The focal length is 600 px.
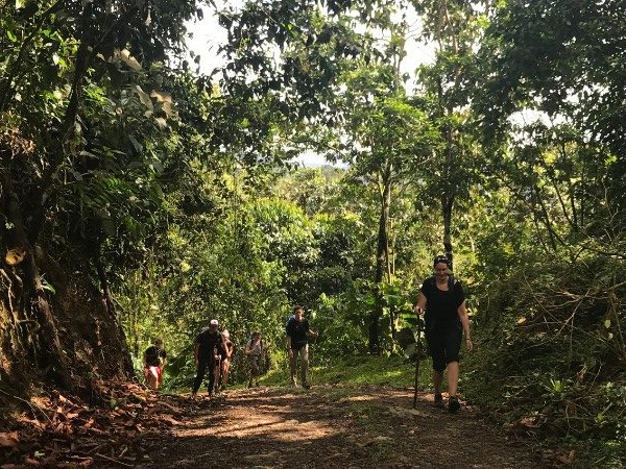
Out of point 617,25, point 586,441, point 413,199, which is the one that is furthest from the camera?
point 413,199

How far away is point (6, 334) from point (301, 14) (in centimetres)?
463

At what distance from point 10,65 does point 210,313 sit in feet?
50.4

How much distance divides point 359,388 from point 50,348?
5.15 meters

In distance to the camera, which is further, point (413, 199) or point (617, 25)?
point (413, 199)

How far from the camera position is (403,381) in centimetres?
1190

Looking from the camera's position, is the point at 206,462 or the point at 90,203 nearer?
the point at 206,462

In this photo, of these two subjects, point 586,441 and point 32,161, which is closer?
point 586,441

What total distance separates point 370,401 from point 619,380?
3015 mm

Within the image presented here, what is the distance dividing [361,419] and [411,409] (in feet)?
2.76

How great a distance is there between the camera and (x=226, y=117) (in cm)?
1055

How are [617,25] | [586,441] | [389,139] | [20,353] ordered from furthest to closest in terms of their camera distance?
[389,139] > [617,25] > [20,353] > [586,441]

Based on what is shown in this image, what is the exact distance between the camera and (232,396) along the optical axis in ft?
35.6

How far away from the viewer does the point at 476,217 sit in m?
18.9

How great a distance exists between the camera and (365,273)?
25164 mm

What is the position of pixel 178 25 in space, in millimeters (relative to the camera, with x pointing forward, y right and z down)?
(6169, -1367, -2136)

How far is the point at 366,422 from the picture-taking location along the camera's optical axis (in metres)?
6.48

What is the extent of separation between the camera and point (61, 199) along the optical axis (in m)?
7.31

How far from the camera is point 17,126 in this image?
6.91m

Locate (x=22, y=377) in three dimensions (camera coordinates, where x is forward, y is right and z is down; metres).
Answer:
(6.18, -2.95, 1.46)

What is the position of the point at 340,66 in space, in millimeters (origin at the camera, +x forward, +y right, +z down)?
(9499, 441, -2671)

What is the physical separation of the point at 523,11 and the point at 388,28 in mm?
5800

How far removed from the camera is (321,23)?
7215 mm
